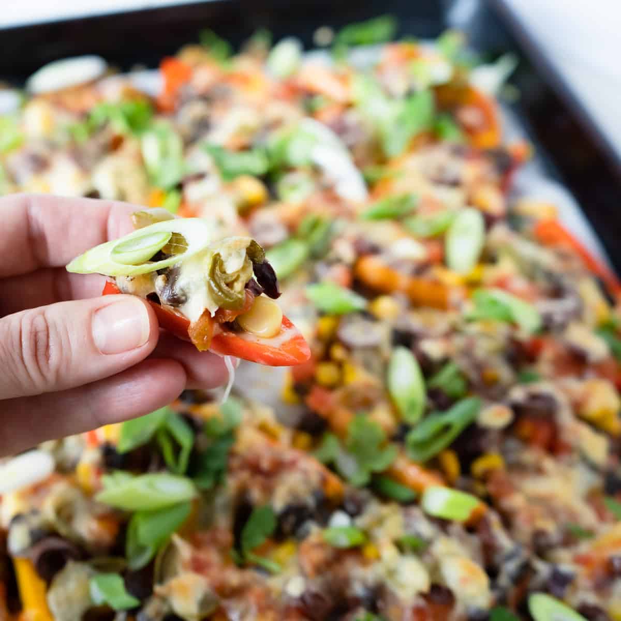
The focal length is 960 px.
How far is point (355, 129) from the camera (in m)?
0.443
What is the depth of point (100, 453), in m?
0.296
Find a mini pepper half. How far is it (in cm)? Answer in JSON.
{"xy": [201, 285], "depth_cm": 22.2}
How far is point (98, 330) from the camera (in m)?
0.218
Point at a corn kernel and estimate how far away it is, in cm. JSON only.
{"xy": [262, 318], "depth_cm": 23.0}
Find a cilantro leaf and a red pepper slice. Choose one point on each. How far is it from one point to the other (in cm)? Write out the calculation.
Cilantro leaf: pixel (358, 451), depth ≈ 31.8 cm
Red pepper slice: pixel (238, 342), depth ≈ 22.9 cm
Gap in the image plane ≈ 5.1 cm
Depth gap = 31.8 - 22.9 = 8.9 cm
Distance = √(gap in the image plane² + depth gap²) = √(5.1² + 8.9²) = 10.3 cm
